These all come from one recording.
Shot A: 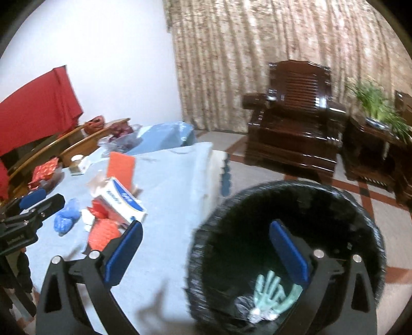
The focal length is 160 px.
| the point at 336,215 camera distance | 9.0 inches |
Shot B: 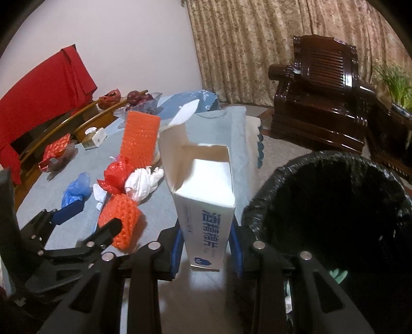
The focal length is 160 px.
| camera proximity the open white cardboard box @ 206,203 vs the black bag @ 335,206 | the open white cardboard box |
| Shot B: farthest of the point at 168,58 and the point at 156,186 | the point at 168,58 |
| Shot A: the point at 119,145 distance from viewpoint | 27.1 inches |
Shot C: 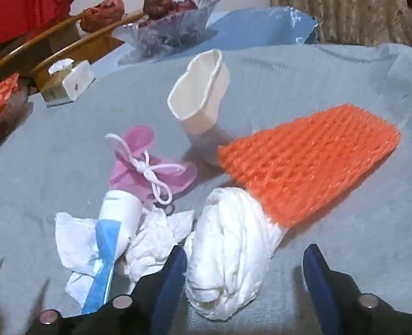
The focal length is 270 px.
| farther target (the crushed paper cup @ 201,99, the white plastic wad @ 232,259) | the crushed paper cup |
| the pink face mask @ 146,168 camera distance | 7.0 inches |
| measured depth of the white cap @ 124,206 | 6.2 inches |
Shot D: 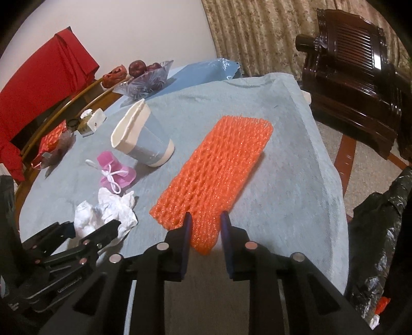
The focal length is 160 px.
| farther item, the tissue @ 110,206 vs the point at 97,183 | the point at 97,183 |
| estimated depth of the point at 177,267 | 2.6 inches |
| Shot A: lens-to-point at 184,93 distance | 93.3 inches |
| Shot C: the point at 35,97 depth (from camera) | 25.6 inches |
